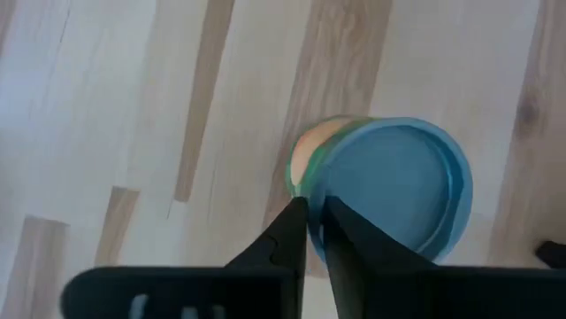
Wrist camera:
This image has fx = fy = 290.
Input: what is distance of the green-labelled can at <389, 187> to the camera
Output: 114mm
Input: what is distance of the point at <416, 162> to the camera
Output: 114mm
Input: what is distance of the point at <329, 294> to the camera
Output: 152mm
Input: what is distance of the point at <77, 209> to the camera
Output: 149mm
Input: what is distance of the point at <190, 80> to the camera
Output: 152mm
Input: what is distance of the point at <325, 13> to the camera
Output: 155mm
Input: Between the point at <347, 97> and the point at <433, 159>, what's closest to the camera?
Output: the point at <433, 159>
